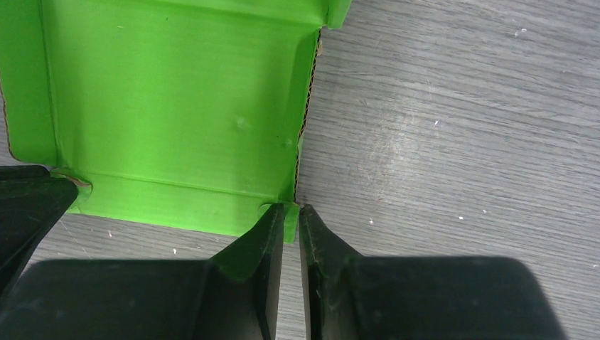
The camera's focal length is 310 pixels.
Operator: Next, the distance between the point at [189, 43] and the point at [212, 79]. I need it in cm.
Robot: 1.7 cm
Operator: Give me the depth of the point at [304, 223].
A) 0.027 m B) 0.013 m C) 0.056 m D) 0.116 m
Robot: D)
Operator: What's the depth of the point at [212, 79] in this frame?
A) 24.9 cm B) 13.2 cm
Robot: B)
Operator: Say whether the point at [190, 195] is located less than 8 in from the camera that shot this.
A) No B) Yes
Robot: B)
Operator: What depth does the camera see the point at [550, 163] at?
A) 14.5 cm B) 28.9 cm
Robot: A)
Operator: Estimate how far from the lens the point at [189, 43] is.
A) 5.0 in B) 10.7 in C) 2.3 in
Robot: A)
